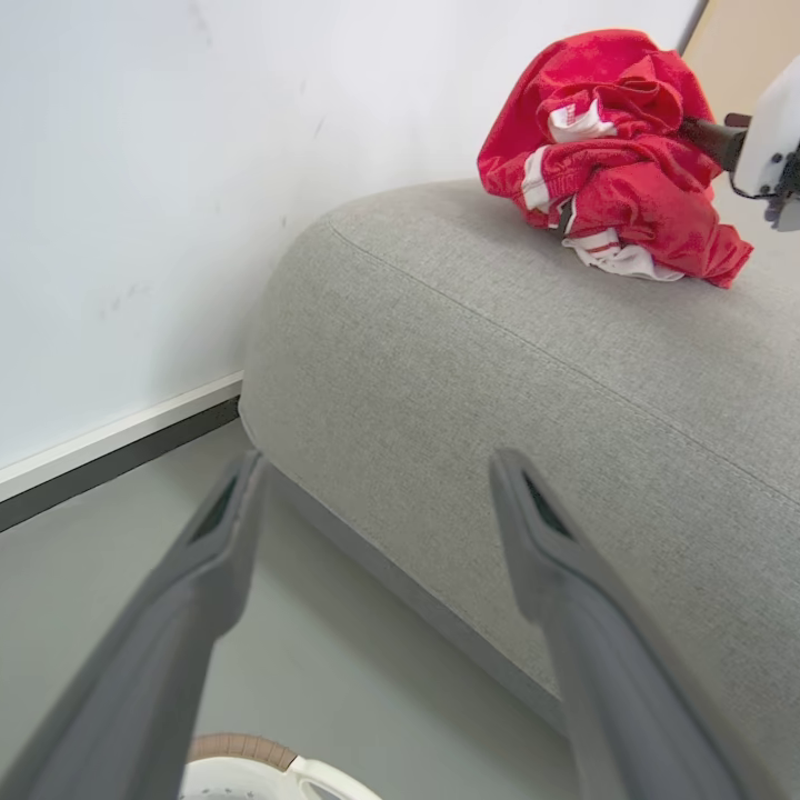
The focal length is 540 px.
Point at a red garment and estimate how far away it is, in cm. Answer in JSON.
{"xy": [580, 142], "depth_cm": 36.7}
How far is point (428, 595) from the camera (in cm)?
46.3
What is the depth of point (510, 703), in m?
0.503
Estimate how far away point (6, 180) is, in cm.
35.2
